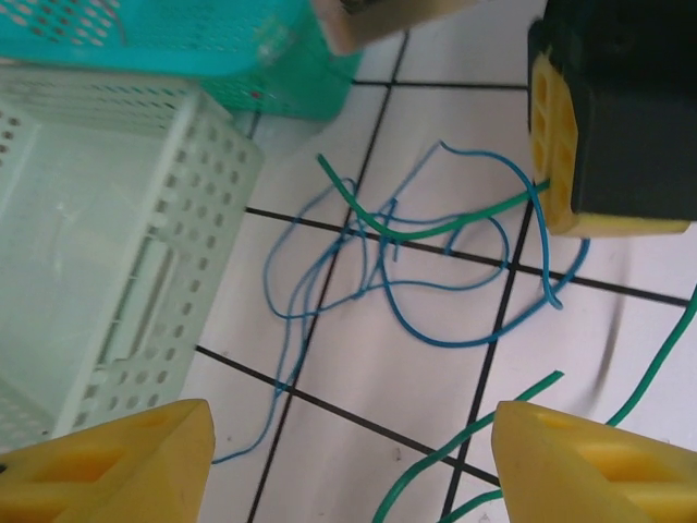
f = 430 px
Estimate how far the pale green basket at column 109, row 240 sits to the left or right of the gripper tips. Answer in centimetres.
19.7 centimetres left.
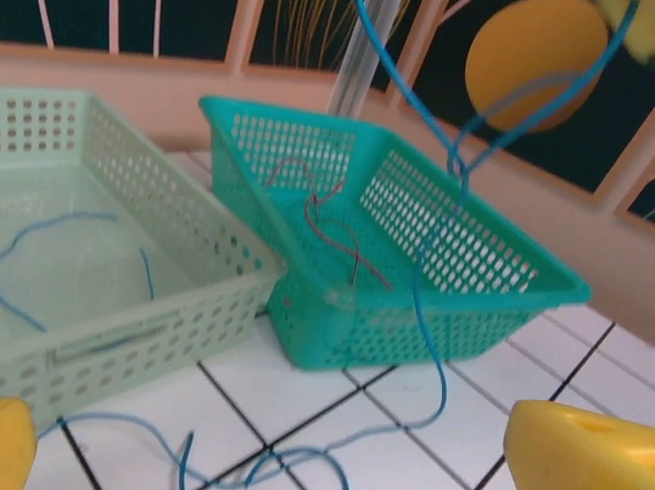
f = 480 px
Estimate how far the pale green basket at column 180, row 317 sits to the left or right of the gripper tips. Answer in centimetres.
5.1 centimetres left.
